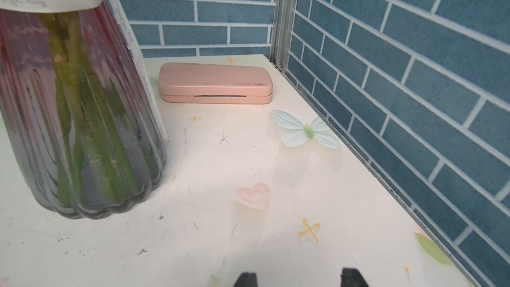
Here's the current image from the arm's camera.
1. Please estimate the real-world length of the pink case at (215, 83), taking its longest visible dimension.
16.8 cm
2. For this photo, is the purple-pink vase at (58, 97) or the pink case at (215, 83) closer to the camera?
The purple-pink vase
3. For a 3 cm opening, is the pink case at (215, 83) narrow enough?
No
